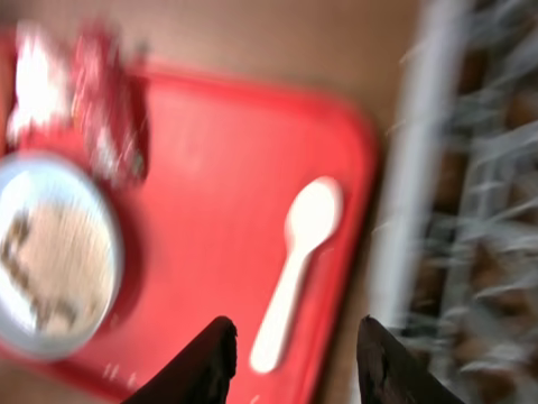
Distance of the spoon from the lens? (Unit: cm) 28.4 centimetres
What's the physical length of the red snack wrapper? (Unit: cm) 13.2 centimetres
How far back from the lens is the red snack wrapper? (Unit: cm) 30.1 centimetres
